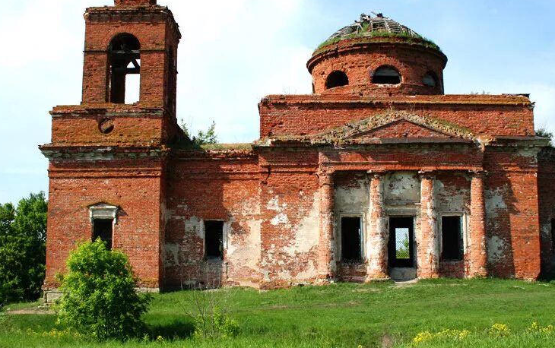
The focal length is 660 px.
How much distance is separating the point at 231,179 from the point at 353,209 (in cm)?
404

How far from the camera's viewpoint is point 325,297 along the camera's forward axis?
18094 mm

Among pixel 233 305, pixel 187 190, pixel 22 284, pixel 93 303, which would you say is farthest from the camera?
pixel 22 284

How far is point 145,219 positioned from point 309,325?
7.58 metres

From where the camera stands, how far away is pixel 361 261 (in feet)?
65.9

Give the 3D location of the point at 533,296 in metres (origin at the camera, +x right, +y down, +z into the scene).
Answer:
(6.57, 3.15, 17.04)

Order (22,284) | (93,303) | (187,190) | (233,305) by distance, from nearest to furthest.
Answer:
1. (93,303)
2. (233,305)
3. (187,190)
4. (22,284)

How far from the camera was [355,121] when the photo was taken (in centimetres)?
2088

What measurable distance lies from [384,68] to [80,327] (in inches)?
549

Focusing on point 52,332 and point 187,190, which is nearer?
point 52,332

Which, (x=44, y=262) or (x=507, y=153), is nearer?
(x=507, y=153)

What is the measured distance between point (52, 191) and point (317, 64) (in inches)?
414

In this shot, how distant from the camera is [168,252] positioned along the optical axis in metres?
21.1

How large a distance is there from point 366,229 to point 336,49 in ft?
24.1

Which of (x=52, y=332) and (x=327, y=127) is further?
(x=327, y=127)

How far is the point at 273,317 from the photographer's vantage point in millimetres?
15742

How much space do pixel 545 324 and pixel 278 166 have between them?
9367 mm

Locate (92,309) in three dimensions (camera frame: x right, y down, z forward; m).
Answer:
(-4.06, 2.97, 14.71)

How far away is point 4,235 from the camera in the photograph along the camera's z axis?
26600 mm

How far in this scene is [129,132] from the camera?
21179 millimetres

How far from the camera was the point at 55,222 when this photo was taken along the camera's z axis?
67.7 ft

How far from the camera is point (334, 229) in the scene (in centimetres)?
2007

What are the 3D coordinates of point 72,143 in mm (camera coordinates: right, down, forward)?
(-6424, -945, 20934)
